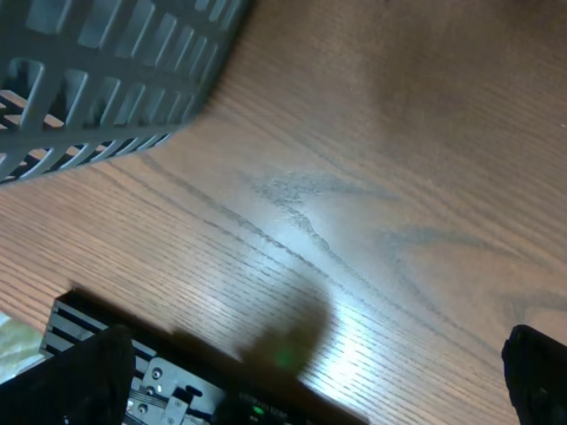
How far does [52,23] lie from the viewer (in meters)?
0.135

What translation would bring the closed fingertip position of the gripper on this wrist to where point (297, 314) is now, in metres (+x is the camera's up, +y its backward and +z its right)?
(-0.054, -0.235, 0.005)

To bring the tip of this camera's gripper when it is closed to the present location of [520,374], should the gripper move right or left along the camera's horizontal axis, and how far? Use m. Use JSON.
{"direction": "right", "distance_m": 0.046}

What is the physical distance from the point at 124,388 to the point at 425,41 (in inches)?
11.05

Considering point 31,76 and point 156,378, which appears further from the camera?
point 156,378

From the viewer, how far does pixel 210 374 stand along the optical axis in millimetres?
340

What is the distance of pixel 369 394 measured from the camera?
329 millimetres

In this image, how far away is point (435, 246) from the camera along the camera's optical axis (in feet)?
0.967

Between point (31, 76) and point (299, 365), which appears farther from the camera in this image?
point (299, 365)

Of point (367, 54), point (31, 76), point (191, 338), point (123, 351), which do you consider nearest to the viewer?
point (123, 351)

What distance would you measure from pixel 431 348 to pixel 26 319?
0.380 m

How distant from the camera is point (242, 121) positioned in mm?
310

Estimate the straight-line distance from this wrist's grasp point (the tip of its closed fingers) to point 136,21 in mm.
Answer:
159

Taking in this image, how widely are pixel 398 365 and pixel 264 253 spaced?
14.9 centimetres

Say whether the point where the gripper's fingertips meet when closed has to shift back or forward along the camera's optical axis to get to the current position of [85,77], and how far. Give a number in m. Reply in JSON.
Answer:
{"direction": "forward", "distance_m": 0.071}

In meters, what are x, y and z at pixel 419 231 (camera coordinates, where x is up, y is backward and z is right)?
(-0.015, -0.295, 0.108)

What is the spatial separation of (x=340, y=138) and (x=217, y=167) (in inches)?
4.05

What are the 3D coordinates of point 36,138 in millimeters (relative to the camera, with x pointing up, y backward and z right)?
(30, -161, -99)

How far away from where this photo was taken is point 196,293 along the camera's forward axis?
13.61 inches

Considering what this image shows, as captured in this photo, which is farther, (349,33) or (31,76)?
(349,33)

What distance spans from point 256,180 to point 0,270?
0.885 ft

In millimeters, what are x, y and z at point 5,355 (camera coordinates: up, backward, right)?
(-146, -409, -282)

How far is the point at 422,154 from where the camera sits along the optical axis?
0.285m

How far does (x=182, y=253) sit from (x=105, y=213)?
77 mm

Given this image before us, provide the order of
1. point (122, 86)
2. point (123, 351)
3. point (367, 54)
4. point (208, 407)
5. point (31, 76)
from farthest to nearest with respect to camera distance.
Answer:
1. point (208, 407)
2. point (367, 54)
3. point (122, 86)
4. point (31, 76)
5. point (123, 351)

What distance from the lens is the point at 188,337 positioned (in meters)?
0.356

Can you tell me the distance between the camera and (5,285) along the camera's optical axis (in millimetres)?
386
